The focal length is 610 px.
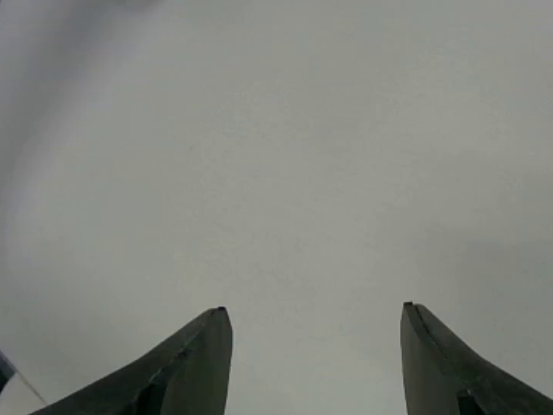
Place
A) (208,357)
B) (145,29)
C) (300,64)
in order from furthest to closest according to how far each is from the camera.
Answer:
(145,29) → (300,64) → (208,357)

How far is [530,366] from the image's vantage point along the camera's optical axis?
217 millimetres

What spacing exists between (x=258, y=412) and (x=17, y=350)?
0.756 feet

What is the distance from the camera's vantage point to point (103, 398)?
0.091 meters

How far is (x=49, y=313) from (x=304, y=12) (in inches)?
10.47

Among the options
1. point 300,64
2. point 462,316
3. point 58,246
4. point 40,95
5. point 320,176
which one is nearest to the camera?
point 462,316

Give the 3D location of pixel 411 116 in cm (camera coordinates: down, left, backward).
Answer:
(-4.4, -6.7, -29.4)

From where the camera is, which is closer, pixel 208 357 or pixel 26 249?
pixel 208 357

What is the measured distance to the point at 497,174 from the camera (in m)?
0.255

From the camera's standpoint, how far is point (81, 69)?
0.527 meters

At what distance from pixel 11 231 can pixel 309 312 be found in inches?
12.40

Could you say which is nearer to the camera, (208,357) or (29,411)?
(208,357)

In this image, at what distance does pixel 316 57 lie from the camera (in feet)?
1.153

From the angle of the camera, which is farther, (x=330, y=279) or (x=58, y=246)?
(x=58, y=246)

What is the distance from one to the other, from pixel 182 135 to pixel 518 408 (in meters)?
0.348

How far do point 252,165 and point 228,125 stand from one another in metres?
0.040

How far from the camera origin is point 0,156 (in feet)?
1.854

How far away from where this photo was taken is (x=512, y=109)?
0.261 m

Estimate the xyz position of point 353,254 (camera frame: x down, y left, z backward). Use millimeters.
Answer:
(22, -37, -288)

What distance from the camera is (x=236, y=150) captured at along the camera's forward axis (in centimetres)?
36.8

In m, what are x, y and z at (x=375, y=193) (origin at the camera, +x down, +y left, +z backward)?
(-0.007, -0.048, -0.292)

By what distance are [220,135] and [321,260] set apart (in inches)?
4.81

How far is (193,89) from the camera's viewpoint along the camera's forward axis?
0.416 meters
